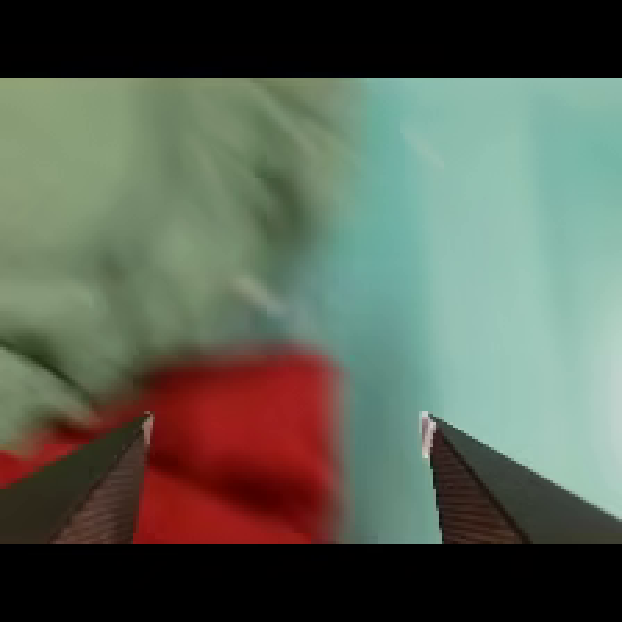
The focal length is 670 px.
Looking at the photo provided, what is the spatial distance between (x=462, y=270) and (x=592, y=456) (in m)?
0.114

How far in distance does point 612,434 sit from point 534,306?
0.246 ft

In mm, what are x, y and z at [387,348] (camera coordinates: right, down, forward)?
(48, 13, 330)

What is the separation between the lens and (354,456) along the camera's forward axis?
31.8 centimetres

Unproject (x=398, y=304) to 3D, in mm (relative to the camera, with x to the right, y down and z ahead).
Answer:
(54, -9, 335)

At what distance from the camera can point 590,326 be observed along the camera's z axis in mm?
344

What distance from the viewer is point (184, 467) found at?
0.289 metres

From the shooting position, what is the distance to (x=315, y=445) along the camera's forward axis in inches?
11.80

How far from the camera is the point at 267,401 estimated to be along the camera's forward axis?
30.0 cm

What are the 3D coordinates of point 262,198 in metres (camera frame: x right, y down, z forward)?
(-0.013, -0.060, 0.326)

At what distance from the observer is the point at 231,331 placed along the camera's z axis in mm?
314

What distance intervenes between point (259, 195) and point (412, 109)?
0.096m

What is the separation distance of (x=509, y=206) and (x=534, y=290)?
0.150ft

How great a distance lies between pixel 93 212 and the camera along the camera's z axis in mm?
308

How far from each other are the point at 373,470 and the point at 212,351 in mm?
96

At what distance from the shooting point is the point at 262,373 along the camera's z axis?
0.303m

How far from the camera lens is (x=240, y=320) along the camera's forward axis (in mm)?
316
